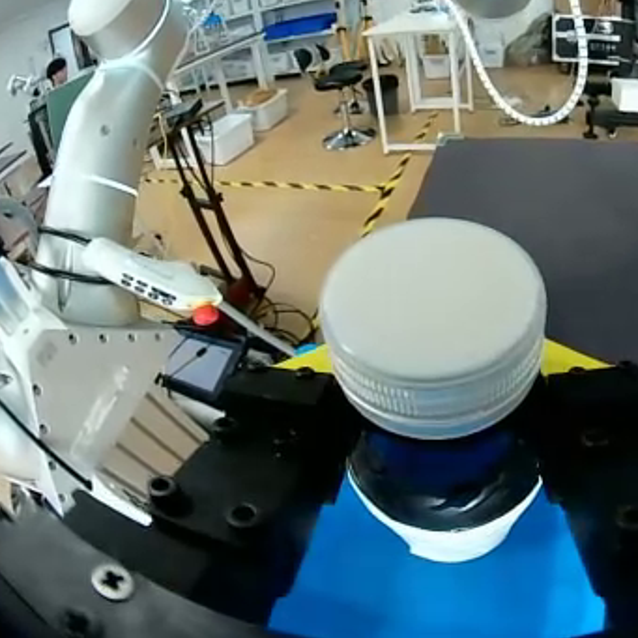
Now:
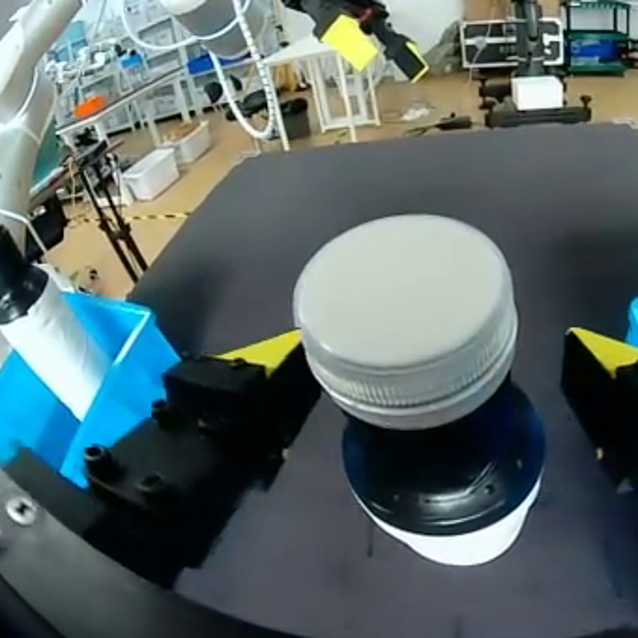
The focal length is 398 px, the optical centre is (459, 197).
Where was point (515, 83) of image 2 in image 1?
[616, 83]
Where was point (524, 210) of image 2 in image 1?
out of view
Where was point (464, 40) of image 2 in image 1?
[556, 32]
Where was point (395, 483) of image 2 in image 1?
on the gripper
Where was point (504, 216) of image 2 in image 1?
out of view
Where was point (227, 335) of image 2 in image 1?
hidden
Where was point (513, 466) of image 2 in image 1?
on the gripper
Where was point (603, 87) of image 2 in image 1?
out of view
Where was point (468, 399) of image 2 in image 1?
on the gripper
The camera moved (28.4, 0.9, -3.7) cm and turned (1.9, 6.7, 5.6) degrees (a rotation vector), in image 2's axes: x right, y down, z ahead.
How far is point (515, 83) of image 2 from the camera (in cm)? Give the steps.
Match in image 1: (616, 83)
Lens distortion: too large to triangulate
Depth by eye ≈ 236.1 cm
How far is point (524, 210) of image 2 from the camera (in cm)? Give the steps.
Match in image 1: out of view, so can't triangulate
Depth by eye ≈ 42.9 cm
